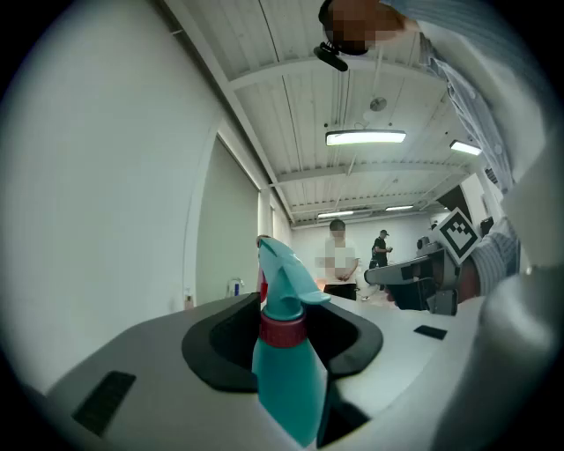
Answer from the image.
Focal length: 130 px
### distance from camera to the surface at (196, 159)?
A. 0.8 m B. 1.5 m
A. 0.8 m

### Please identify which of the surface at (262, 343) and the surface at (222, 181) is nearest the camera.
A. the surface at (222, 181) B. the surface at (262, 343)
B. the surface at (262, 343)

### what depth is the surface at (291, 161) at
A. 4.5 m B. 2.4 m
B. 2.4 m

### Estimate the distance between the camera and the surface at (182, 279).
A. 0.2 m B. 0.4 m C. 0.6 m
C. 0.6 m

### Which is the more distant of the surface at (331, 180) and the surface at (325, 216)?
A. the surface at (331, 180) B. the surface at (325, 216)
B. the surface at (325, 216)

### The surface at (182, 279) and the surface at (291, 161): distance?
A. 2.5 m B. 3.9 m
A. 2.5 m

